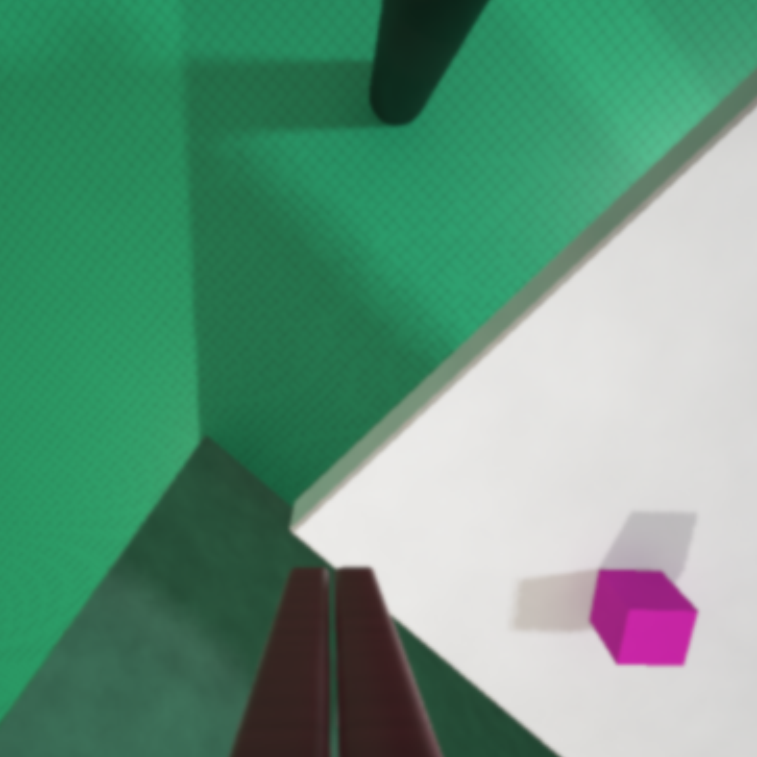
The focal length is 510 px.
Q1. Which way is the block located at (643, 618) from the gripper, left or right? Tell me briefly.
A1. Pretty sure it's right.

Q2. How does the arm need to move the fingertips, in the gripper frame, to reach the spot at pixel (524, 614)? A rough figure will do. Tell me briefly.
A2. 9 centimeters right, 12 centimeters down and 13 centimeters forward to get there.

Q3. Quick one: lateral offset from the jaws to the spot at pixel (745, 461)? A rough figure will do. Tell me briefly.
A3. Roughly 17 centimeters right for the spot at pixel (745, 461).

Q4. From the fingertips, how far forward (along the gripper axis) is the block located at (643, 618)? A rough figure will do. Tell me briefly.
A4. Estimated 10 centimeters.

Q5. how far till the fingertips are even with the spot at pixel (745, 461)
A rough figure will do. Tell me briefly.
A5. Around 12 centimeters to go.

